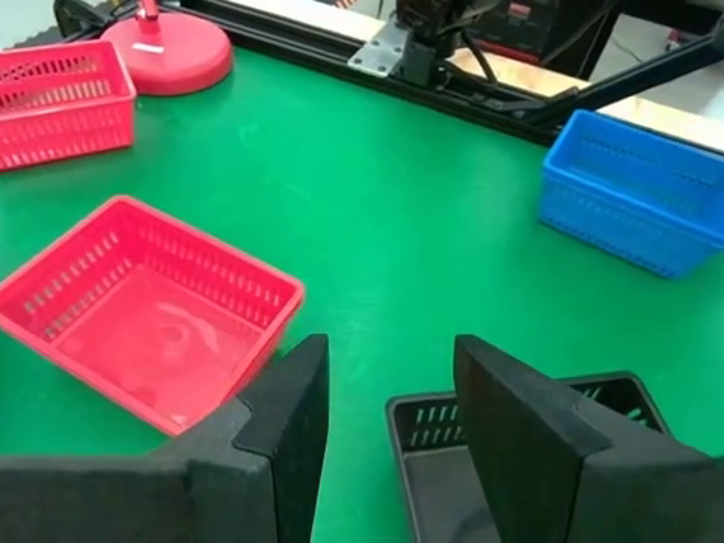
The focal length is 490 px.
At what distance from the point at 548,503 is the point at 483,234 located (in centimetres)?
39.1

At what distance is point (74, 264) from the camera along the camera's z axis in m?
0.313

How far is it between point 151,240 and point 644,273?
0.408 m

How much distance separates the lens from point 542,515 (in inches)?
2.67

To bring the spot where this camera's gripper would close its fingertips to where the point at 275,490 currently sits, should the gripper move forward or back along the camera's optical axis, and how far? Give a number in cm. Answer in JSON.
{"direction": "back", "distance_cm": 4.7}

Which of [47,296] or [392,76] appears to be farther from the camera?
[392,76]

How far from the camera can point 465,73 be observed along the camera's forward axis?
57.5 cm

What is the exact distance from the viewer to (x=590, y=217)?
0.432 metres

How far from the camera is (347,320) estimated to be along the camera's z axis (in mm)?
366

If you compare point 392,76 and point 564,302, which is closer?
point 564,302

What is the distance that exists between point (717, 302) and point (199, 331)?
1.383ft

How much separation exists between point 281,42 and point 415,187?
0.284 meters

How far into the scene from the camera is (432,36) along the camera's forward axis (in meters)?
0.523

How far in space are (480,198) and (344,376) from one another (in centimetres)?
23.6

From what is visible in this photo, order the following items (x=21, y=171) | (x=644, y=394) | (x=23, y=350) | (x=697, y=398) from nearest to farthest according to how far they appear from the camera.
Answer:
1. (x=644, y=394)
2. (x=23, y=350)
3. (x=697, y=398)
4. (x=21, y=171)

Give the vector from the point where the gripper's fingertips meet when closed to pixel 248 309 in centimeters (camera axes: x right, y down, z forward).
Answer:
(-8.6, 0.7, 23.2)

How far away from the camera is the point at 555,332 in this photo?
38.0 centimetres

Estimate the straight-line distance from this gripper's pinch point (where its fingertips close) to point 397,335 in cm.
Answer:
25.5

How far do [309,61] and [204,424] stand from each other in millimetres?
596

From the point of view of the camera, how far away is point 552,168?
0.417m

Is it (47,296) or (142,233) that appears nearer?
(47,296)

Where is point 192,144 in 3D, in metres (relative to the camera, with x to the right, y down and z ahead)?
(-0.169, -0.127, 0.480)

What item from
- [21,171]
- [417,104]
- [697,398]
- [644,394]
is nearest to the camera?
[644,394]

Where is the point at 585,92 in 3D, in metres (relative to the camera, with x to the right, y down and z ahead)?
(0.231, -0.185, 0.513)

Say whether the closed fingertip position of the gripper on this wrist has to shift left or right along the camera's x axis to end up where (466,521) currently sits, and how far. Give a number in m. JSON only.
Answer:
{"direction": "right", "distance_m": 0.055}

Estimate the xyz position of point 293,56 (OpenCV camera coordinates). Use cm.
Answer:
(-8.5, -26.4, 59.7)

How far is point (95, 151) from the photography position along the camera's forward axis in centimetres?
45.2
